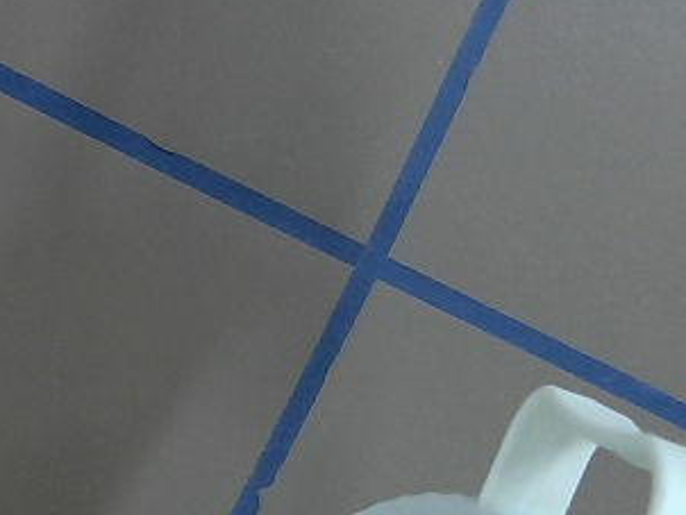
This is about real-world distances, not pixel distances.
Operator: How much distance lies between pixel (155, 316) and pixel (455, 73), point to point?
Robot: Close to 15.3 centimetres.
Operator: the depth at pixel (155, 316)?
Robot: 41.3 centimetres from the camera.
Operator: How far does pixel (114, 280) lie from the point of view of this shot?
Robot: About 41.0 centimetres.
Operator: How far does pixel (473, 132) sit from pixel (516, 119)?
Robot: I'd say 1.8 centimetres.
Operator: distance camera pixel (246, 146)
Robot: I'd say 41.4 centimetres.
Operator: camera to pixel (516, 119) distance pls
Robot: 42.8 centimetres or so.
